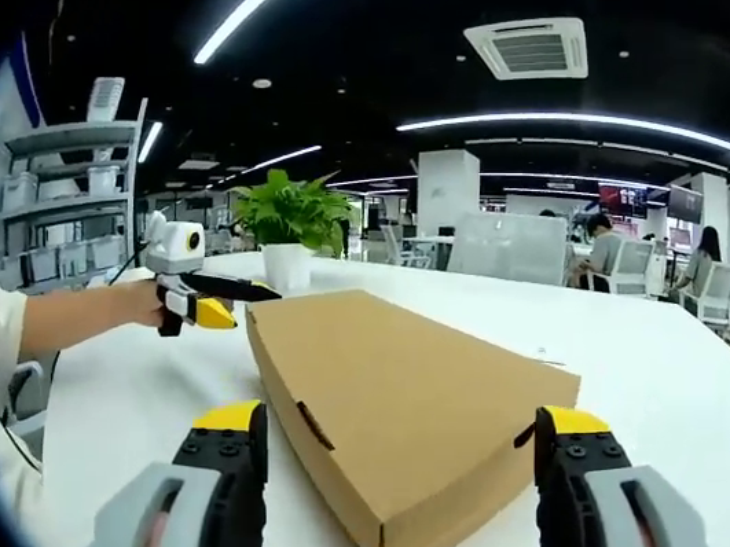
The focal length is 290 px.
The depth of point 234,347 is 42.1 cm.
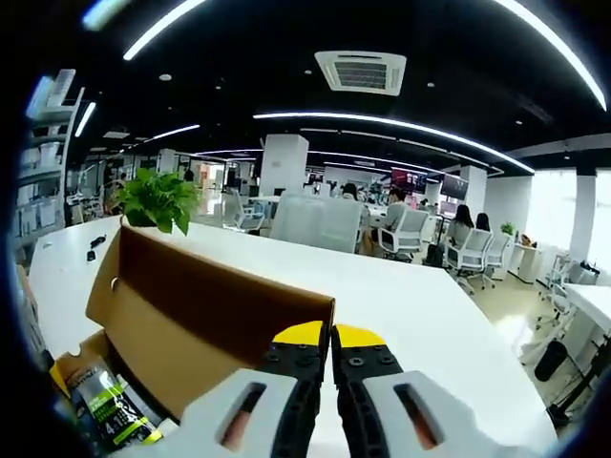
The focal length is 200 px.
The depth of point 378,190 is 473.6 cm.
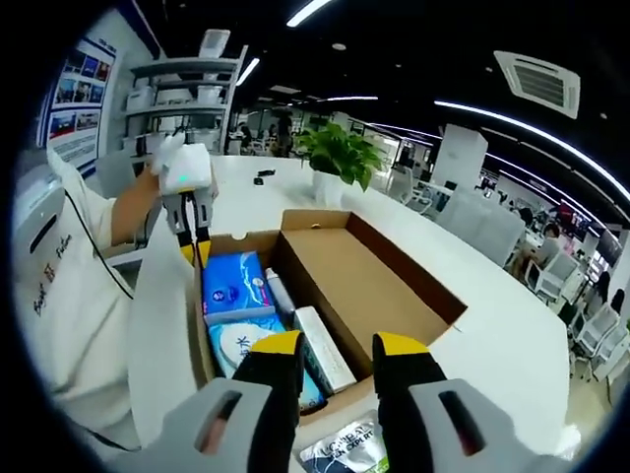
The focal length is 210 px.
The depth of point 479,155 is 393.3 cm.
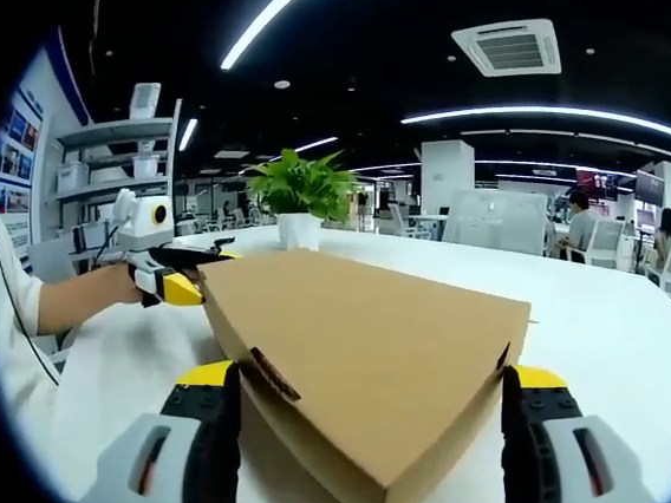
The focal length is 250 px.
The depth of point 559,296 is 33.1 cm.
